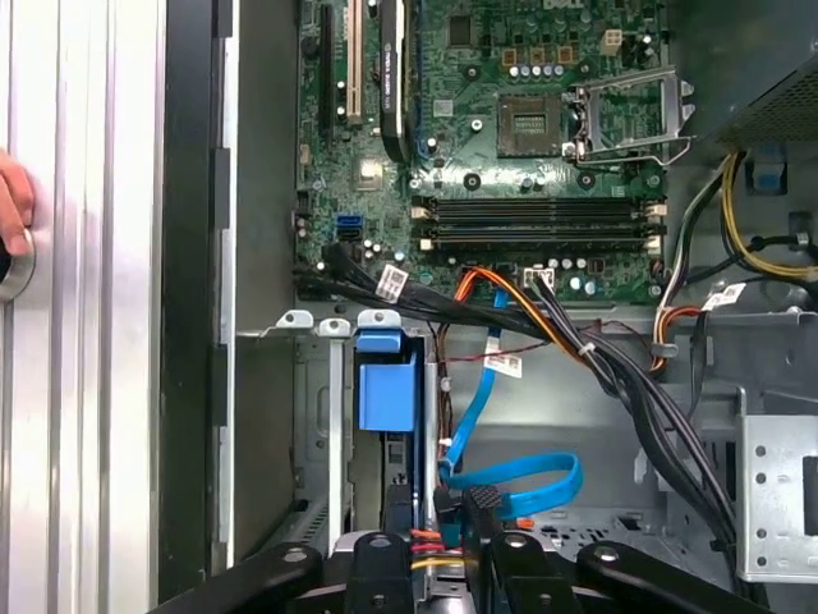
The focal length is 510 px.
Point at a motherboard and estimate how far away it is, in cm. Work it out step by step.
Location: (476, 131)
Edges: (299, 147), (657, 152)
Size in pixels = √((657 - 299)² + (152 - 147)²) = 358 px
Actual size ≈ 23.3 cm
Distance = focal length · actual size / size in pixels = 510 · 23.3 / 358 = 33.2 cm
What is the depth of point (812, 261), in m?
0.328
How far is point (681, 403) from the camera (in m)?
0.278
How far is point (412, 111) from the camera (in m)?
0.301
